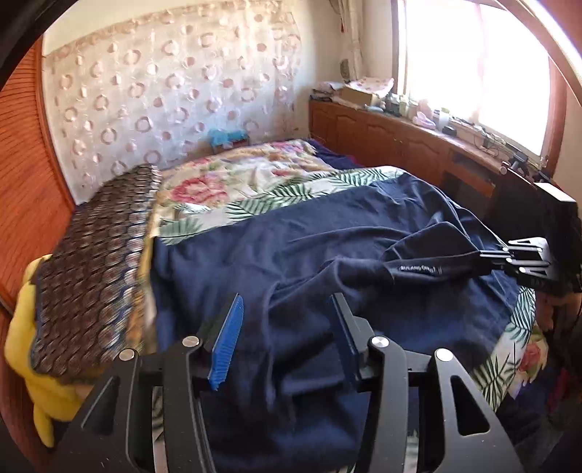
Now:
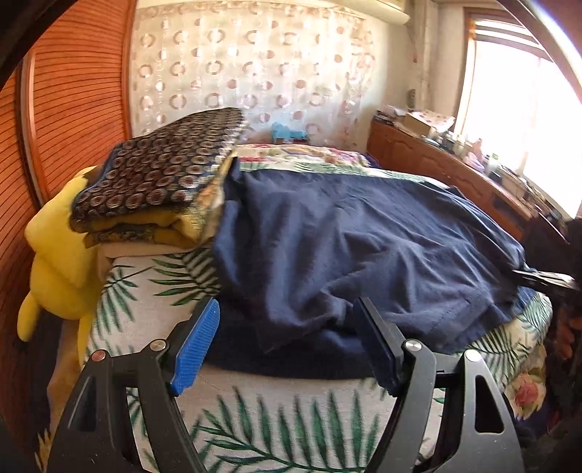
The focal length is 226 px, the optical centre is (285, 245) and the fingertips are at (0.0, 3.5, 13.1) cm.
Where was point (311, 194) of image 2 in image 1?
[247, 251]
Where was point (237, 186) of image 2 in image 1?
[165, 281]
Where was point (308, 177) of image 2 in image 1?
[241, 228]
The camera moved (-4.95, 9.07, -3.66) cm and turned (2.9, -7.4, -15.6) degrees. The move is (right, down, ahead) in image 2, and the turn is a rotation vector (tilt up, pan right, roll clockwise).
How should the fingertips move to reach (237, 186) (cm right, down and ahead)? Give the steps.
Match in image 1: (165, 281)
Lens distortion: significant, but it mostly cancels in the depth
With the camera's turn undone = (165, 281) rotated by (-2.9, 7.4, 15.6) degrees = (193, 262)
Parallax in y = 262 − 186 = 76 px
Pixels from centre = 262 − 245 = 17 px
Depth = (focal length × move down − pixels from centre × move ahead) / parallax = (226 × 9.07 − 17 × (-3.66)) / 76 = (2049.82 − (-62.22)) / 76 = 2112.04 / 76 = 27.8 cm
Right of the camera ≈ -6.1 cm
Down from the camera ≈ -7.6 cm
Offset = (right, down, depth) − fingertips = (-6.1, -7.6, 27.8) − (0.0, 3.5, 13.1) = (-6.1, -11.1, 14.7) cm
Would the fingertips close on that exact spot? no
